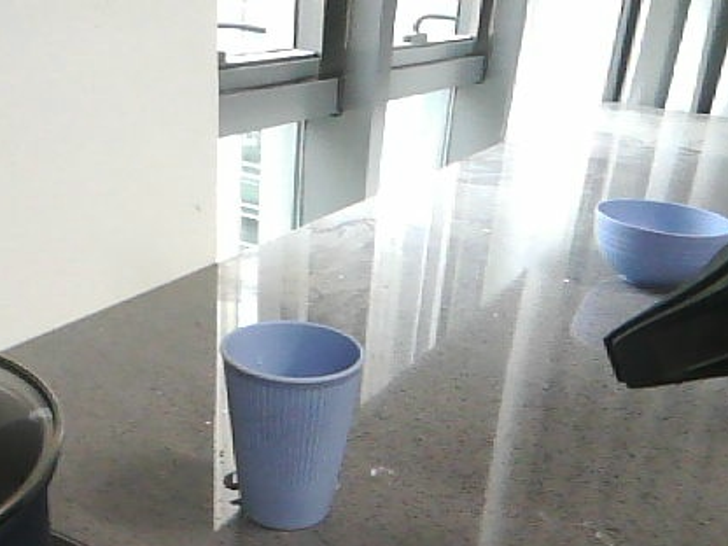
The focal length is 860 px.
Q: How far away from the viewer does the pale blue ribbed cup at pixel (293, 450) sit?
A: roughly 0.485 m
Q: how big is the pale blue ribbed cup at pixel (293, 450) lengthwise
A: roughly 0.125 m
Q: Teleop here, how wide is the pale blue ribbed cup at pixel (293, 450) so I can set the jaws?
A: roughly 0.071 m
